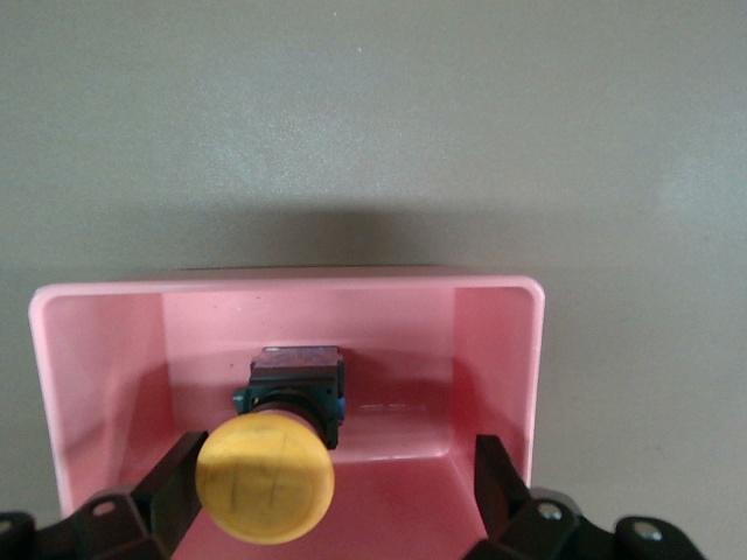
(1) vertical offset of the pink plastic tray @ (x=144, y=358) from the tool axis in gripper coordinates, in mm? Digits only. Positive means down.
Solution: -29
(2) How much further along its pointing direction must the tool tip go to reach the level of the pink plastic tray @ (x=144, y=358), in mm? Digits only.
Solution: 12
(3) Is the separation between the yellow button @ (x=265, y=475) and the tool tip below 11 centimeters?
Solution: yes
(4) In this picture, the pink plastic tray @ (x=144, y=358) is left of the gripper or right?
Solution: left
